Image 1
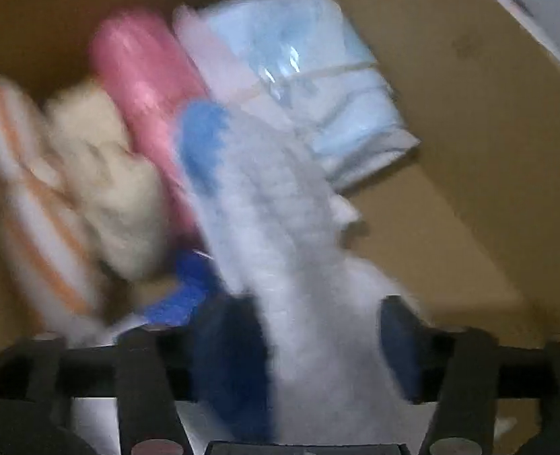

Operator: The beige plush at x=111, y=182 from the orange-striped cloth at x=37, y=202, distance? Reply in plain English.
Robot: Straight-line distance, the beige plush at x=111, y=182 to the orange-striped cloth at x=37, y=202: 1.3 inches.
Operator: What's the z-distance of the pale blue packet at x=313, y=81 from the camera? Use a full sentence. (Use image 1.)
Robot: The z-distance from the camera to the pale blue packet at x=313, y=81 is 8.8 inches.
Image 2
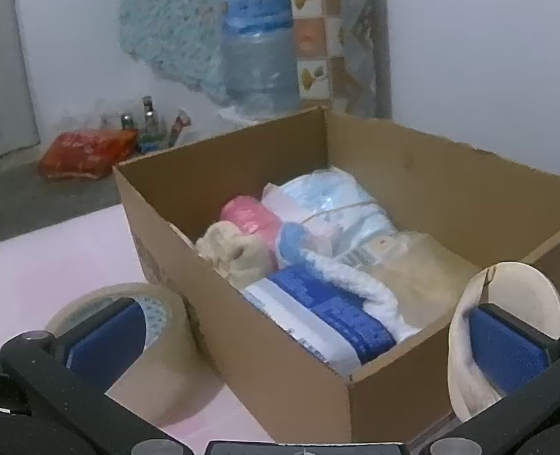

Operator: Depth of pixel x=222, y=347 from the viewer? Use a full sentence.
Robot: Pixel x=222, y=347 lies at roughly 11.2 inches from the camera.
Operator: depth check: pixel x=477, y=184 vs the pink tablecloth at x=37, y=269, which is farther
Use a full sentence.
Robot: In this photo, of pixel x=477, y=184 and the pink tablecloth at x=37, y=269, the more distant one is the pink tablecloth at x=37, y=269.
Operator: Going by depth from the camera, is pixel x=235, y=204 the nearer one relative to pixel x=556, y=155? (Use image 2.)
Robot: Yes.
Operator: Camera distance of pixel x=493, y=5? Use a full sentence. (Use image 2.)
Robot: Judging by eye, pixel x=493, y=5 is 34.7 inches from the camera.
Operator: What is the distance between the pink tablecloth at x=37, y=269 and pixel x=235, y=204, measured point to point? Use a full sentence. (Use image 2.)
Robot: Measured in 3D, the distance from the pink tablecloth at x=37, y=269 to pixel x=235, y=204 is 9.0 inches.
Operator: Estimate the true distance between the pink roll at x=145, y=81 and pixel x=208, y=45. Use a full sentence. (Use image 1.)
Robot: Pixel x=208, y=45 lies at a distance from the pink roll at x=145, y=81 of about 1.3 inches.
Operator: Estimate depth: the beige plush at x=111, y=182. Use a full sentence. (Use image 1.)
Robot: The photo places the beige plush at x=111, y=182 at a depth of 7.0 inches.
